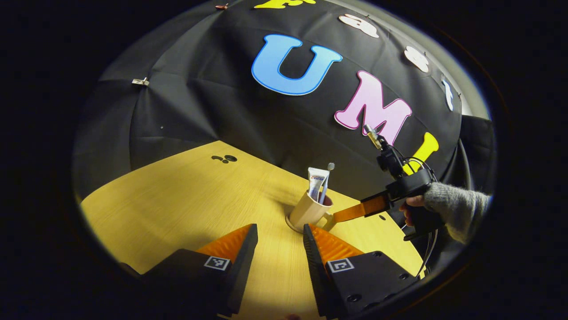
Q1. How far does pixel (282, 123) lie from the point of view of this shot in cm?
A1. approx. 56.2 cm

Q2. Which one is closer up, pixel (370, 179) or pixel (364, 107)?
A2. pixel (364, 107)

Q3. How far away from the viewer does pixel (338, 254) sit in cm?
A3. approx. 8.3 cm

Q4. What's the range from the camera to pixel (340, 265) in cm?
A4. approx. 6.3 cm

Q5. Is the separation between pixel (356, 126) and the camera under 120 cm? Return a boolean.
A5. true

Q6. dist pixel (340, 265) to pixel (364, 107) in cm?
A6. approx. 62.3 cm

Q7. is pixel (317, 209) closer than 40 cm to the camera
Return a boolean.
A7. true

